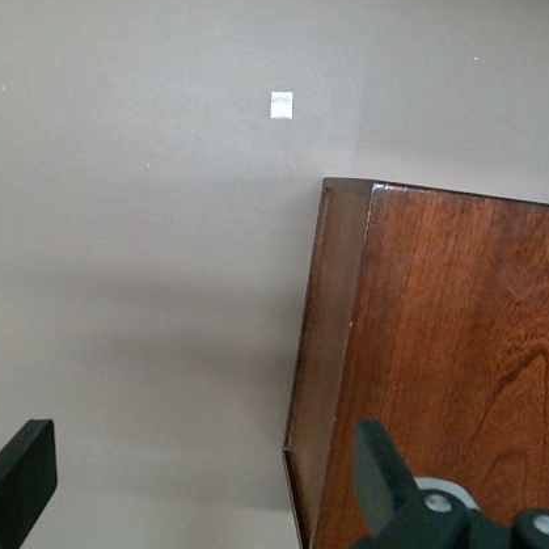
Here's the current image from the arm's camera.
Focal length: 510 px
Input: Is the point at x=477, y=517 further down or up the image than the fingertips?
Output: down
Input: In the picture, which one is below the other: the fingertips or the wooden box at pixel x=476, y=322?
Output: the fingertips
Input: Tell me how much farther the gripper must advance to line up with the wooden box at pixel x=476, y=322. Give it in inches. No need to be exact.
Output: approx. 9 inches
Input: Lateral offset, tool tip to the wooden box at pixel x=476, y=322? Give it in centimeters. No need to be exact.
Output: right by 20 centimeters
